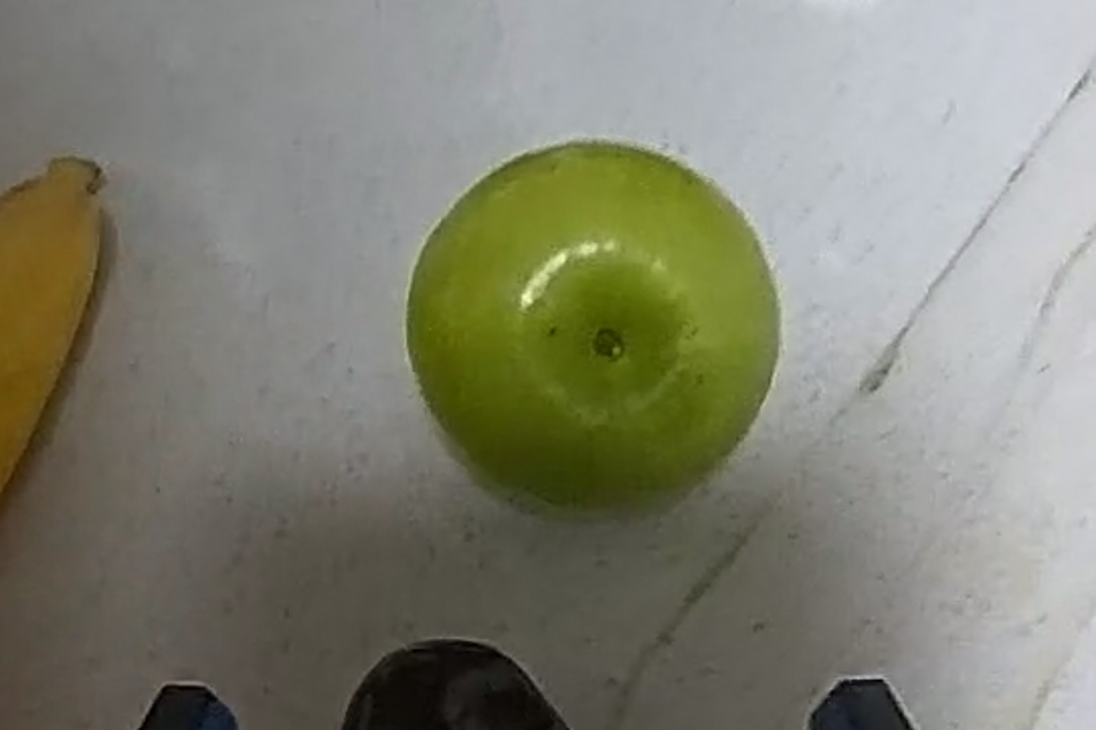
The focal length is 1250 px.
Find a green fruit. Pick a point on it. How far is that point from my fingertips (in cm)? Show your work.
Where the fingertips would meet: at (530, 722), depth ≈ 12.9 cm
Green fruit: at (597, 316), depth ≈ 15.8 cm
Forward = object depth - fingertip depth = 15.8 - 12.9 = 2.9 cm
Right of the fingertips ≈ 0.9 cm
Down from the fingertips ≈ -4.4 cm
Straight-line distance = √(forward² + right² + down²) = √(2.9² + 0.9² + (-4.4)²) = 5.3 cm
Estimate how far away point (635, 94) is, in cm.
25.2
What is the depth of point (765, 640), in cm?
16.8
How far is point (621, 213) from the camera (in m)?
0.159
